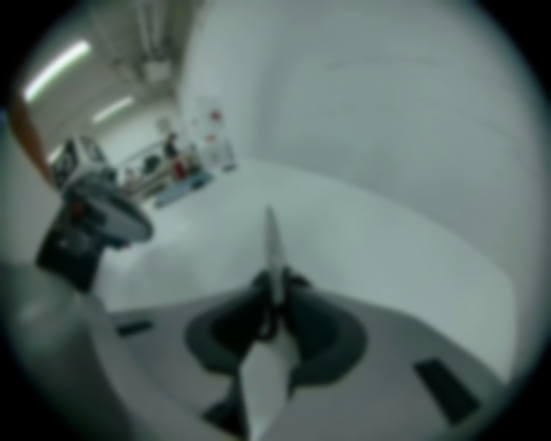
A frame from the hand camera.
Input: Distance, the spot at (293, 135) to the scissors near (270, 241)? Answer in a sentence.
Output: The distance separating the spot at (293, 135) and the scissors near (270, 241) is roughly 55.8 centimetres.
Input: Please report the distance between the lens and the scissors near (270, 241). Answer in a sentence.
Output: The scissors near (270, 241) is at a depth of 15.5 centimetres.
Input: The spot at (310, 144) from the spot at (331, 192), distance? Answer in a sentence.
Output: The 3D distance between the spot at (310, 144) and the spot at (331, 192) comes to 36.8 centimetres.
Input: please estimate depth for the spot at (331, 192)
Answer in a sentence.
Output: Measured from the camera, the spot at (331, 192) is 22.5 centimetres away.
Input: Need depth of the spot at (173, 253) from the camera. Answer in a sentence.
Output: The distance between the lens and the spot at (173, 253) is 16.3 centimetres.
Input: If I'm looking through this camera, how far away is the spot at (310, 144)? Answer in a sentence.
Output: In camera coordinates, the spot at (310, 144) has a depth of 48.0 centimetres.
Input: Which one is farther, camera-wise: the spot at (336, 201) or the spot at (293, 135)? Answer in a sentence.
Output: Out of the spot at (336, 201) and the spot at (293, 135), the one further from the camera is the spot at (293, 135).
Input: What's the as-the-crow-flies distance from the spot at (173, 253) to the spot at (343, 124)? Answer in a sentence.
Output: Between the spot at (173, 253) and the spot at (343, 124), the distance is 54.4 centimetres.
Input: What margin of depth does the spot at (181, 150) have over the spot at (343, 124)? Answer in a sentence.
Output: Measured from the camera, the spot at (181, 150) sits behind the spot at (343, 124) by 351.3 centimetres.
